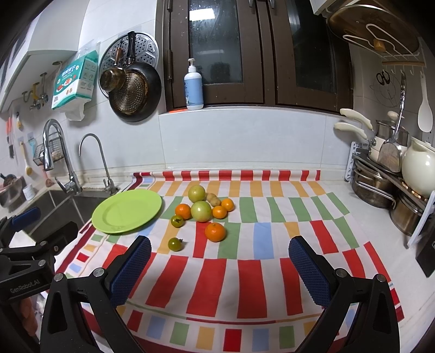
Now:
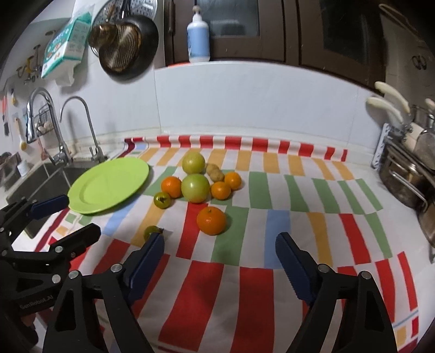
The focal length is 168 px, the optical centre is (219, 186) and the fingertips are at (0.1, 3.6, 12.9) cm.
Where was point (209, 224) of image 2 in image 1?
[214, 234]
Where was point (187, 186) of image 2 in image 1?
[196, 210]
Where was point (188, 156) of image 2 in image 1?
[192, 188]
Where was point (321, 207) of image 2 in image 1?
[295, 217]
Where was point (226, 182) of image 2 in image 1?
[223, 206]
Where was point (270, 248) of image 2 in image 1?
[258, 247]
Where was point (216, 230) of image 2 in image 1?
[219, 238]
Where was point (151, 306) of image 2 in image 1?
[177, 291]
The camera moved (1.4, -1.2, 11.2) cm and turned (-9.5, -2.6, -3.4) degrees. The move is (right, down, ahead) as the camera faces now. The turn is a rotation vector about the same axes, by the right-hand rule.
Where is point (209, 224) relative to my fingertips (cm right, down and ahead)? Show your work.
In image 1: (214, 234)
Lens distortion: small
Without the rotation = (214, 234) rotated by (9.5, 2.6, 3.4) degrees = (220, 205)
Shift in y = 205 - 224 = -19 px
Pixels from centre = 205 - 186 = 19 px
Depth = (focal length · move down - pixels from centre · move ahead) / shift = (168 · (-1.2) - 19 · 11.2) / (-19) = (-201.6 - 212.8) / (-19) = -414.4 / (-19) = 21.8 cm
Right of the camera = (x - centre x) · depth / focal length = (209 - 219) · 21.8 / 168 = -1.3 cm
Down from the camera = (y - centre y) · depth / focal length = (224 - 186) · 21.8 / 168 = 4.9 cm
Offset = (right, down, depth) - fingertips = (-1.3, 4.9, 21.8) - (0.1, 3.6, 12.9) = (-1.4, 1.3, 8.9) cm
Would closing now pinch that exact spot? no
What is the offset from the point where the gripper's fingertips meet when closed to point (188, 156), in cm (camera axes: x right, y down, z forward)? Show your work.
In image 1: (192, 188)
Lens distortion: too large to triangulate
Depth by eye ≈ 34.5 cm
Right of the camera ≈ -6.6 cm
Down from the camera ≈ -6.4 cm
Offset = (right, down, depth) - fingertips = (-6.6, -6.4, 34.5) - (0.1, 3.6, 12.9) = (-6.7, -10.0, 21.6) cm
Would closing now pinch that exact spot? no
